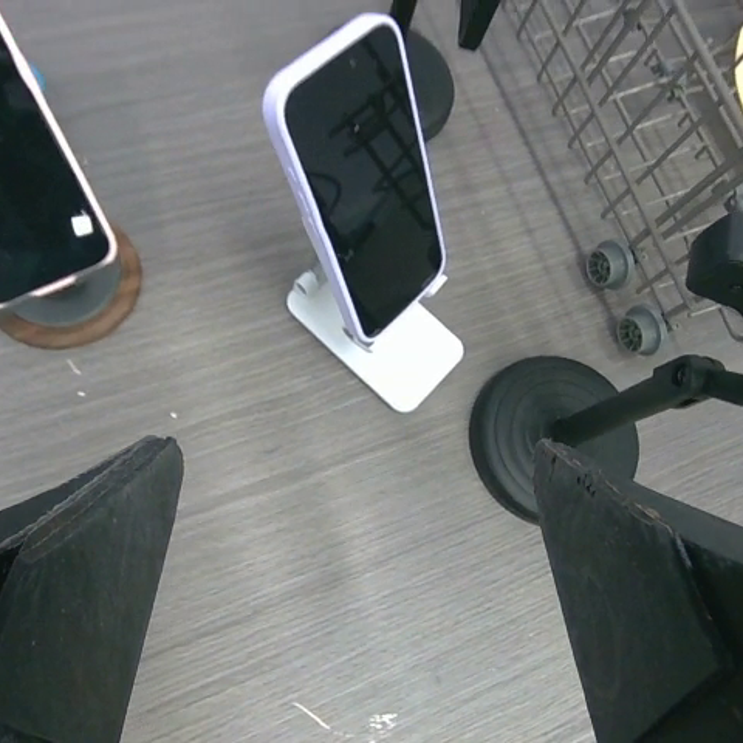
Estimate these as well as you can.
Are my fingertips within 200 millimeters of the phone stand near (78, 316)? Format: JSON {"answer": false}
